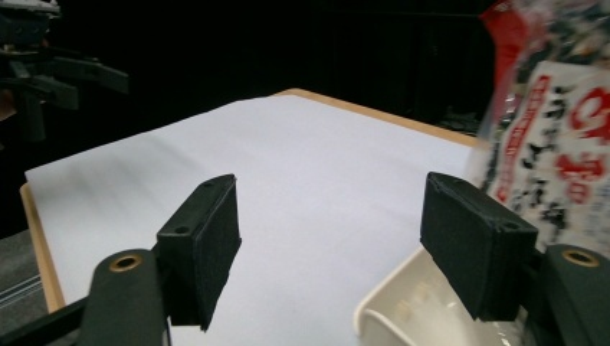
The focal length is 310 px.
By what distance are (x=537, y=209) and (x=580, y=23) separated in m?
0.099

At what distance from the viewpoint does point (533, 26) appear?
18.8cm

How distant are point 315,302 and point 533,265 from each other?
0.217 metres

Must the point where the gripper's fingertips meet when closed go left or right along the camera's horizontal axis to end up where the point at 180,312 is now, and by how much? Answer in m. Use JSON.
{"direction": "left", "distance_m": 0.037}

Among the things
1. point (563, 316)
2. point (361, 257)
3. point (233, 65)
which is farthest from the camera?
point (233, 65)

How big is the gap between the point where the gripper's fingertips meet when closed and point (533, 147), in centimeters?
13.9

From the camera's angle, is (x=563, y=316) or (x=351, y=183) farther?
(x=351, y=183)

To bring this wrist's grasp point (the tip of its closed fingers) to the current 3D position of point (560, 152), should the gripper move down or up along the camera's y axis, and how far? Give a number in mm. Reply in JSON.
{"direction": "up", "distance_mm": 20}

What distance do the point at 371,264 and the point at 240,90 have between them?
48.96 inches

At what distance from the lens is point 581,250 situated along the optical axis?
0.063m

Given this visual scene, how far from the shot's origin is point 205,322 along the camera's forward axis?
0.071m

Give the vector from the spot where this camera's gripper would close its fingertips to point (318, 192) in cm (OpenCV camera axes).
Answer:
(0.9, 1.5, 28.0)

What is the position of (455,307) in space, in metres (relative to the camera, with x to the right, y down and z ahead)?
(0.119, 0.105, 0.244)

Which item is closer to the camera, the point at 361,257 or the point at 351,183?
the point at 361,257

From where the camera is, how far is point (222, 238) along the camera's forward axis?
8.2 centimetres

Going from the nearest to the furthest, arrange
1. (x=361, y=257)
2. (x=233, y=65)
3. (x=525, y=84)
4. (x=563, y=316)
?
(x=563, y=316) → (x=525, y=84) → (x=361, y=257) → (x=233, y=65)

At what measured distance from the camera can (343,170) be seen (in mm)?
433

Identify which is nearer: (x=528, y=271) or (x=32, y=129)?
(x=528, y=271)

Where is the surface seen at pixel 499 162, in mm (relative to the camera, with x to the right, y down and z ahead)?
(126, -8, 199)

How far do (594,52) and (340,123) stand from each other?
423 millimetres

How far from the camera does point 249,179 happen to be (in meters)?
0.430

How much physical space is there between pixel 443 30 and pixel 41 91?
1.688 metres

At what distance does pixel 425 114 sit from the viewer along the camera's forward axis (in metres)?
1.852

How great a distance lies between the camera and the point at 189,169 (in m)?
0.462

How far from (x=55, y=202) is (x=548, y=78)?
0.534 metres

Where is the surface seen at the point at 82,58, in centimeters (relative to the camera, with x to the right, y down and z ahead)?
(-27.4, -14.4, 38.4)

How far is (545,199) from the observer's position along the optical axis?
164 millimetres
